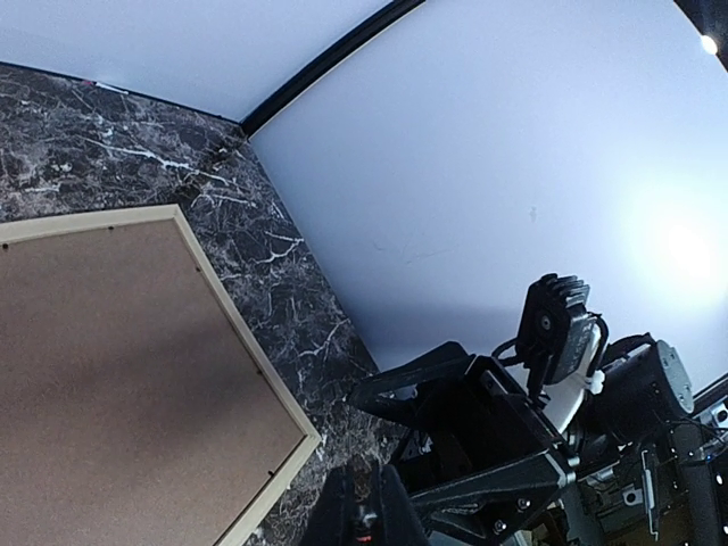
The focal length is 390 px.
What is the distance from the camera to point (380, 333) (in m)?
0.79

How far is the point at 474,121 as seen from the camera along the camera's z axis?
0.68 m

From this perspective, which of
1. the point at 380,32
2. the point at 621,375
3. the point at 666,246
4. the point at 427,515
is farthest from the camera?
the point at 380,32

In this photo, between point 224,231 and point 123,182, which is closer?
point 123,182

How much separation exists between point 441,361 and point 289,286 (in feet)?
1.39

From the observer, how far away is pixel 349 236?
0.79 m

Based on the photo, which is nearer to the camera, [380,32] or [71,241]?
[71,241]

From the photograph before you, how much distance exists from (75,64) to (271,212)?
0.43 metres

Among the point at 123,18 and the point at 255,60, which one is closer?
the point at 123,18

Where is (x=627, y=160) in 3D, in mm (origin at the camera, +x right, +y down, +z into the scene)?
(503, -208, 574)

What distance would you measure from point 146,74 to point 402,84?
48.6cm

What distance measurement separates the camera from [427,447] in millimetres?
669

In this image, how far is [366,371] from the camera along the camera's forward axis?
680 millimetres

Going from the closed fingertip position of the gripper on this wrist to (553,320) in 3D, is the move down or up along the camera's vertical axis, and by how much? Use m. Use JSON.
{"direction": "up", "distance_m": 0.031}

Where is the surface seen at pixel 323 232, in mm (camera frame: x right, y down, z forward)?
(-64, -87, 814)

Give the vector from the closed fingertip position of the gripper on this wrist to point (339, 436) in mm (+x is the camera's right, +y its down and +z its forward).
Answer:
(-23, 173, 423)

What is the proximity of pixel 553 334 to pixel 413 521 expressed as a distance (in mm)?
145

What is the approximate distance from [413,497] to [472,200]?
62.8 centimetres

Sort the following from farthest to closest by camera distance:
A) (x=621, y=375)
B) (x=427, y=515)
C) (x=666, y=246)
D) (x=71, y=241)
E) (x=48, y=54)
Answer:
(x=666, y=246)
(x=48, y=54)
(x=71, y=241)
(x=621, y=375)
(x=427, y=515)

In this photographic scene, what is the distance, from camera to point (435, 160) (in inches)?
28.16

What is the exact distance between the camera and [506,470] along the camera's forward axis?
6.29 inches

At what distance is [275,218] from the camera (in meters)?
0.70

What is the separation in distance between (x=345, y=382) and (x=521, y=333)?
43.8 centimetres

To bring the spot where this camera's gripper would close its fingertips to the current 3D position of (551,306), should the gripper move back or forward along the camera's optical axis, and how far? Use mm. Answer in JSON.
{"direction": "forward", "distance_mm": 84}

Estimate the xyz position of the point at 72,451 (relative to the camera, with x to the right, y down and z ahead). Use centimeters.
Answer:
(-20.4, 12.8, 21.1)

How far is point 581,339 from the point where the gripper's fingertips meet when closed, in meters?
0.14

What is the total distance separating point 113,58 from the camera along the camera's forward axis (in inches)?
17.64
